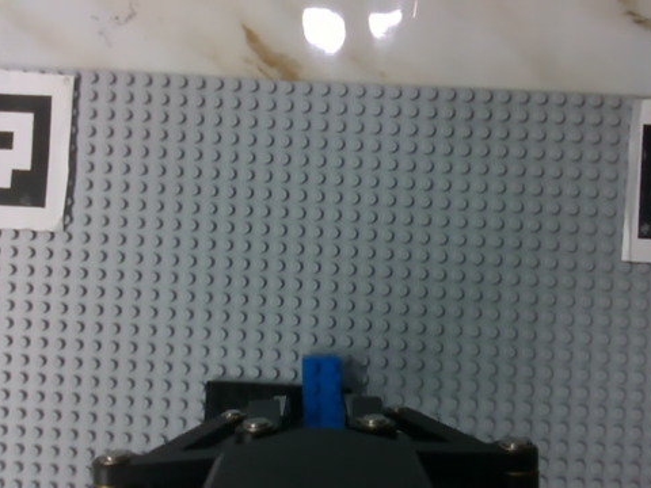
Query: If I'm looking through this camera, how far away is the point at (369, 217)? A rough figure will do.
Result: Around 27 centimeters
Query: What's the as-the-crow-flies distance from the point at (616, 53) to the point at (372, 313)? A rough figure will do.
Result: Around 16 centimeters
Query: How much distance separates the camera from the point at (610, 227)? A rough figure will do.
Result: Around 27 centimeters
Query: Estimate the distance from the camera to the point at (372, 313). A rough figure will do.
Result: Around 27 centimeters
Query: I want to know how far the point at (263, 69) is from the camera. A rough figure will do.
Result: Around 28 centimeters
